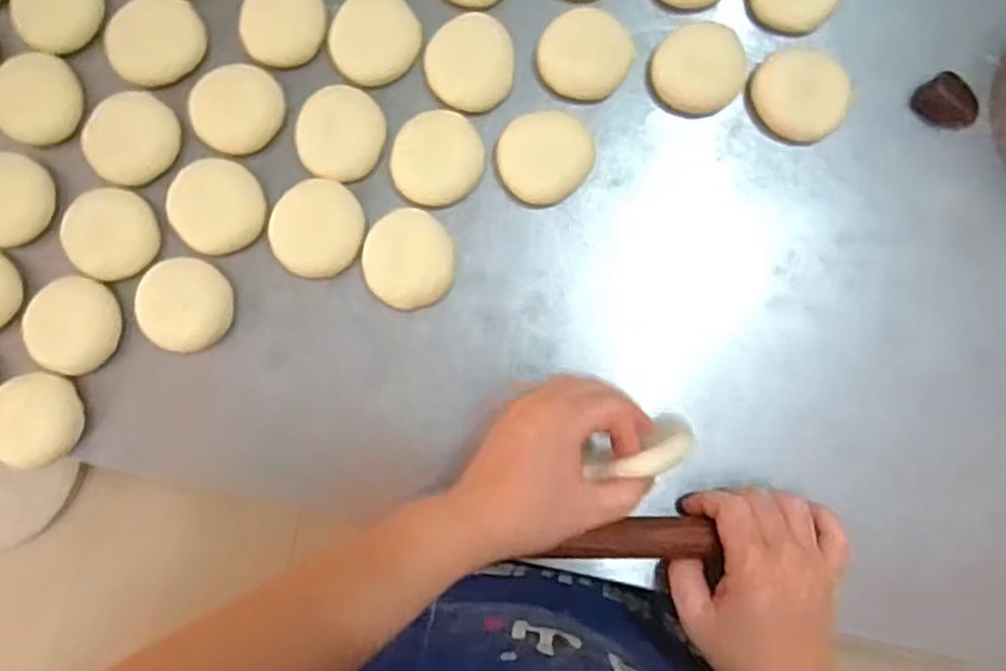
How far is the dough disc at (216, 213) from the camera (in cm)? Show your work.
Edge pixels: (164, 207), (267, 207)
True size ≈ 7.3 cm
Apparent size = 267 - 164 = 103 px
Focal length ≈ 740 px
Depth = focal length · true size / apparent size = 740 · 7.3 / 103 = 52.4 cm
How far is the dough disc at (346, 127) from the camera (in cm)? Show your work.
Edge pixels: (341, 84), (341, 182)
True size ≈ 7.0 cm
Apparent size = 182 - 84 = 98 px
Depth = focal length · true size / apparent size = 740 · 7.0 / 98 = 52.9 cm
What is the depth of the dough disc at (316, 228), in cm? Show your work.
Edge pixels: (315, 178), (315, 279)
True size ≈ 7.2 cm
Apparent size = 279 - 178 = 101 px
Depth = focal length · true size / apparent size = 740 · 7.2 / 101 = 52.8 cm
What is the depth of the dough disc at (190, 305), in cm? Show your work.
Edge pixels: (133, 305), (235, 305)
True size ≈ 7.2 cm
Apparent size = 235 - 133 = 102 px
Depth = focal length · true size / apparent size = 740 · 7.2 / 102 = 52.2 cm
